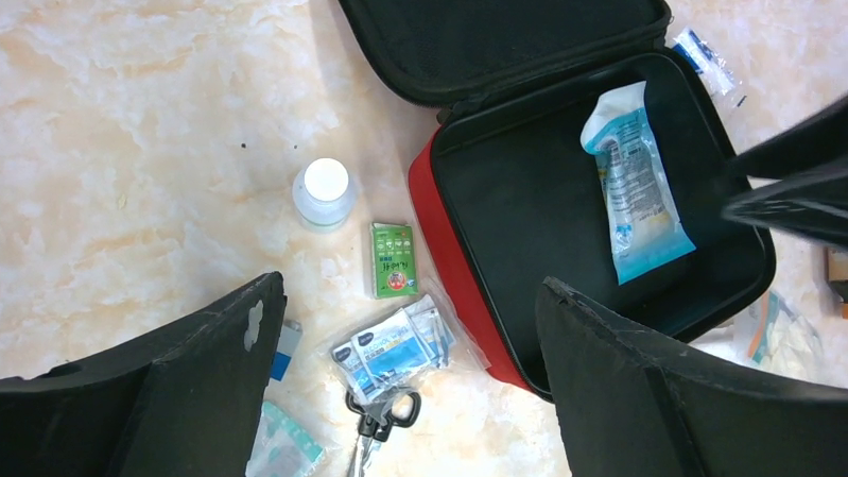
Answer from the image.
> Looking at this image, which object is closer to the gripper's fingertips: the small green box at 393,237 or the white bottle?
The white bottle.
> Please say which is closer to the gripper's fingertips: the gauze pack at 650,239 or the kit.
The kit.
